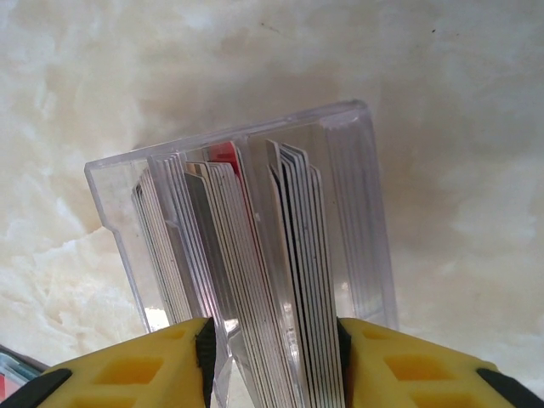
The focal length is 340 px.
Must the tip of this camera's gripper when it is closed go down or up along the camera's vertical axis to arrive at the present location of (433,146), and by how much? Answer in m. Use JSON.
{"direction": "up", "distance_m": 0.059}

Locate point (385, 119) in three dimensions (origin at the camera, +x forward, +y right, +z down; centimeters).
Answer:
(13.0, 4.4, -3.4)

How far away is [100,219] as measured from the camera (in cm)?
18.3

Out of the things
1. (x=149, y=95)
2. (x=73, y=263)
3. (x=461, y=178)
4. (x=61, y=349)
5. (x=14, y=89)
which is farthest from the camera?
(x=61, y=349)

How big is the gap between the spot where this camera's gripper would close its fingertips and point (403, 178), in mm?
81

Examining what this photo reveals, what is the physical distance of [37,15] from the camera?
16.1cm

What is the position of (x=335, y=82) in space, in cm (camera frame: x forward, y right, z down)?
(13.1, 2.5, -4.9)

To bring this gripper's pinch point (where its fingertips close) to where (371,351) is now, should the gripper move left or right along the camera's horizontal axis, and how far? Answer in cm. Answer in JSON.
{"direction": "right", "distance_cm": 2.0}

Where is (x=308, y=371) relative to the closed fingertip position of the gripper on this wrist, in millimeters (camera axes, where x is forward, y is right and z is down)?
(-12, 8, 5)

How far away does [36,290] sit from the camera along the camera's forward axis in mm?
214

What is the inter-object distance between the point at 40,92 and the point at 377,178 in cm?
17.4

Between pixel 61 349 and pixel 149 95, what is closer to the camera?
pixel 149 95

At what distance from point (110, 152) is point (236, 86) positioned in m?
0.08

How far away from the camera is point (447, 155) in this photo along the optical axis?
0.416ft

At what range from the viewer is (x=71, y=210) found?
0.19 metres

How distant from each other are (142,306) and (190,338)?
0.13m

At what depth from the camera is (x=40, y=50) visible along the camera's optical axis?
0.543 ft

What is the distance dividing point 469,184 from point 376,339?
0.273 feet

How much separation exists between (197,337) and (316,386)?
0.104ft

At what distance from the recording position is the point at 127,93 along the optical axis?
15.8 cm

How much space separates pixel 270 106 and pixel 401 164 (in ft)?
0.19

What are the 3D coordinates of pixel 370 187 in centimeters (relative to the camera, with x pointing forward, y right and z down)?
(13.7, 4.0, -0.8)

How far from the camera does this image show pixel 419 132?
0.418 feet

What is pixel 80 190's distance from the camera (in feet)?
0.60

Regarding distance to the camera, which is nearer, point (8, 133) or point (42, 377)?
point (42, 377)

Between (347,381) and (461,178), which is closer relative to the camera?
(347,381)

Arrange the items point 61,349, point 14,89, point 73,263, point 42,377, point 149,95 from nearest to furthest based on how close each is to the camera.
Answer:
point 42,377, point 149,95, point 14,89, point 73,263, point 61,349
